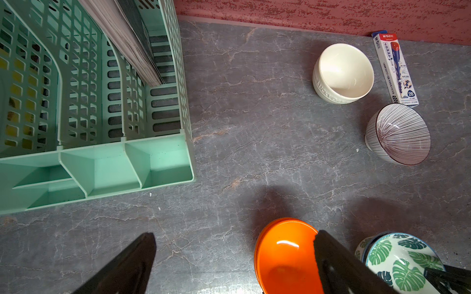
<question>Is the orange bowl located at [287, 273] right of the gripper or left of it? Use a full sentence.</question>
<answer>Relative to the end effector, the orange bowl located at [287, 273] falls on the right.</answer>
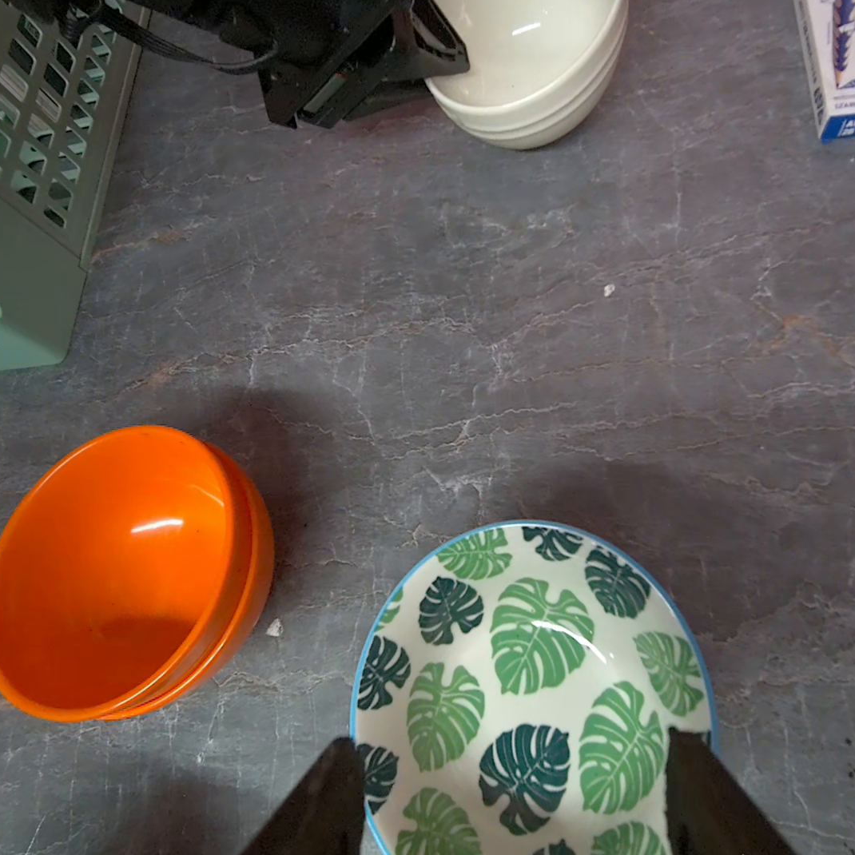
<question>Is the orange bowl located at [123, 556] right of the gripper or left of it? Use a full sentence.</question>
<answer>Relative to the end effector, the orange bowl located at [123, 556] falls on the left.</answer>
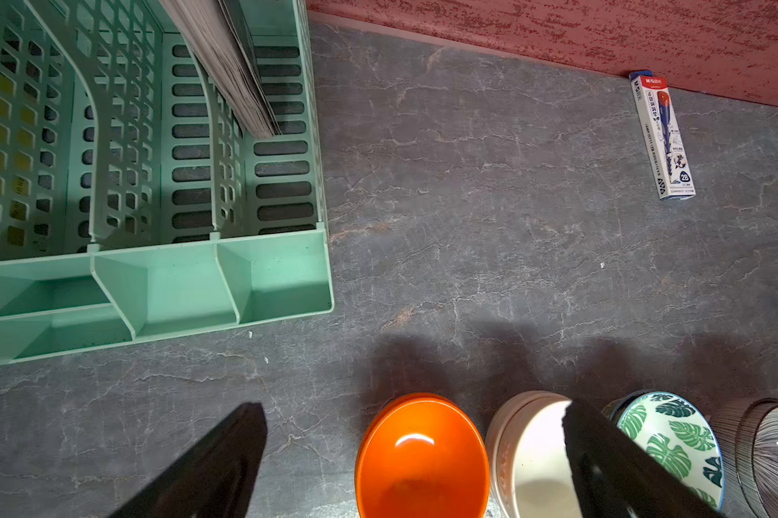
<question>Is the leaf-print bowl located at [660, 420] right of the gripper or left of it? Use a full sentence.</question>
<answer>Relative to the end effector, the leaf-print bowl located at [660, 420] falls on the right.</answer>
